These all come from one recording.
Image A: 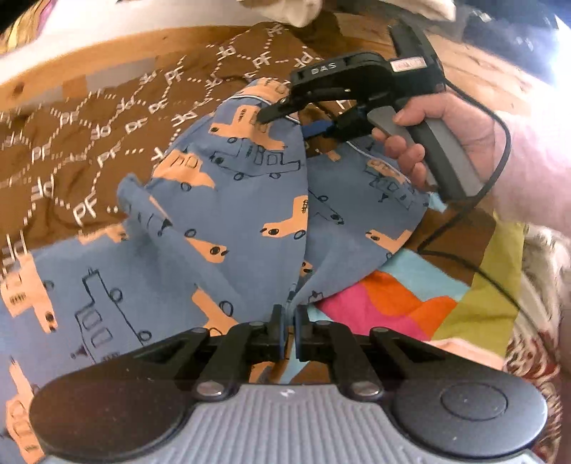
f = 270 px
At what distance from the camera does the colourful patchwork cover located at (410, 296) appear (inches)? 7.3 inches
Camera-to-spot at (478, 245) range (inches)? 8.8 inches
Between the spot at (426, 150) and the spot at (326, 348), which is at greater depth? the spot at (426, 150)
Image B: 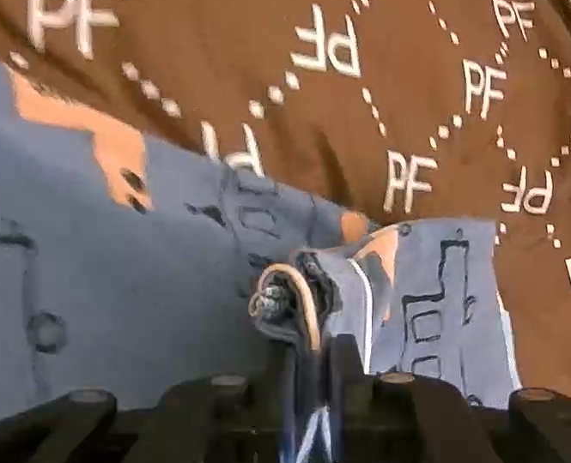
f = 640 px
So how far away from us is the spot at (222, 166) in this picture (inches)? 8.5 inches
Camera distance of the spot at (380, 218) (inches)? 10.6 inches
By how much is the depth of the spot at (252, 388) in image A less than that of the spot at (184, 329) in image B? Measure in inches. 5.3 inches
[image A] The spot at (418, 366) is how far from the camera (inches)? 2.6 inches
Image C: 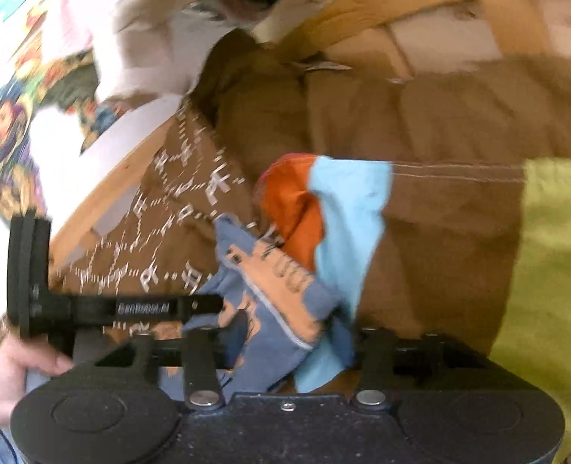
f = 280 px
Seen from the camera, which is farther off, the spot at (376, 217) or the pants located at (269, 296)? the pants located at (269, 296)
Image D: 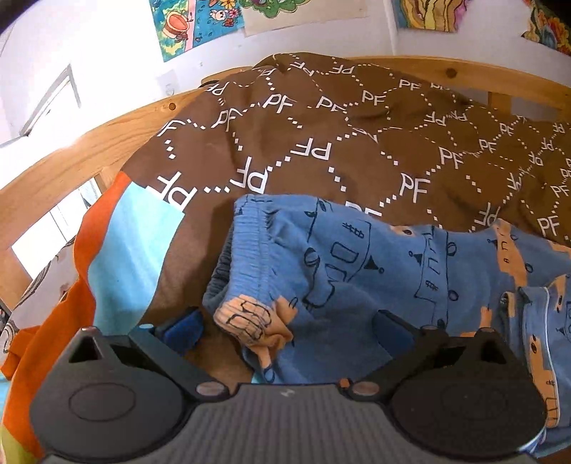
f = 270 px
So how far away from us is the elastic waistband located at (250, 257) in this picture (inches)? 5.3 inches
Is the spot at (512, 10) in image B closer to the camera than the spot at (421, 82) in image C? no
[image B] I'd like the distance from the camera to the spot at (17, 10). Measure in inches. 7.4 inches
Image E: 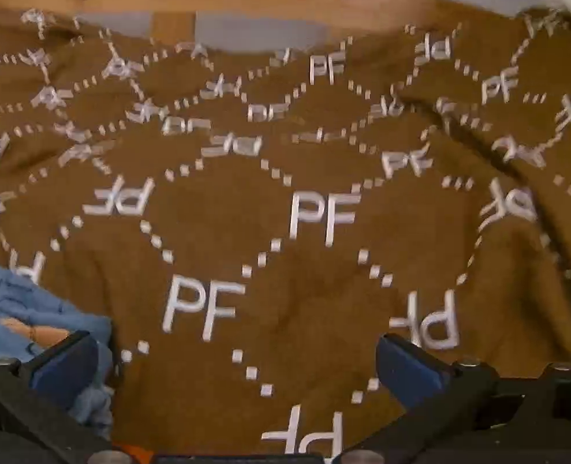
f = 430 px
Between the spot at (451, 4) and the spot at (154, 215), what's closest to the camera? the spot at (154, 215)
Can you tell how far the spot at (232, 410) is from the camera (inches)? 6.0 inches
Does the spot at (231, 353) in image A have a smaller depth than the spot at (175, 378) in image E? yes
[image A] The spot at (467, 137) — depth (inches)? 6.5 inches
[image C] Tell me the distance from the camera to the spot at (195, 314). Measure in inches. 8.3 inches
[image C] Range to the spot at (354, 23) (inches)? 10.6 inches
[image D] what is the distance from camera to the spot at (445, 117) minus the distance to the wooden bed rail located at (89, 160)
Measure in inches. 3.1 inches
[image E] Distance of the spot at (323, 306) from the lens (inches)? 7.1 inches
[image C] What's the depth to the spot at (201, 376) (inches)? 2.4 inches
